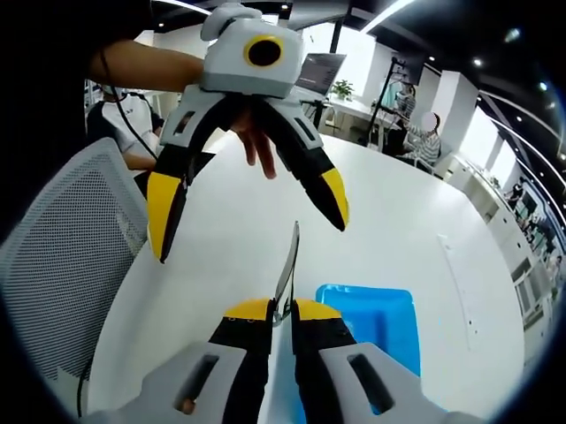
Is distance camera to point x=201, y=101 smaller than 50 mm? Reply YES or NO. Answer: NO
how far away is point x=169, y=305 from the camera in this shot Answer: 168 mm
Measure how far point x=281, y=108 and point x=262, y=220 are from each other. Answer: 182 mm
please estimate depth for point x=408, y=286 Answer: 238 mm
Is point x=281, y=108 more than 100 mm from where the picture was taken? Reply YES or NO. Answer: YES
